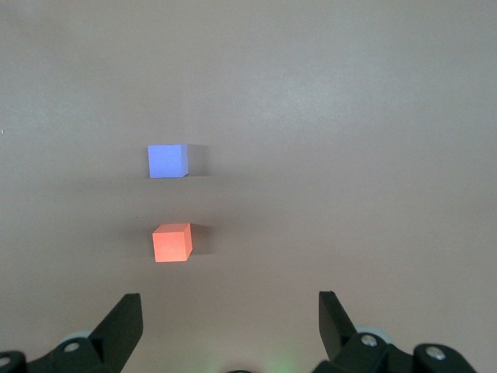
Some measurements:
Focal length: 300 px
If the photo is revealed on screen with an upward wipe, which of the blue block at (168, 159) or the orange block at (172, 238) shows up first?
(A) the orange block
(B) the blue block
(A) the orange block

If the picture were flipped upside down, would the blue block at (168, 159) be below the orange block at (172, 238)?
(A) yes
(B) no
(A) yes

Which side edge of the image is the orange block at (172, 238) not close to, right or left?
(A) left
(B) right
(B) right

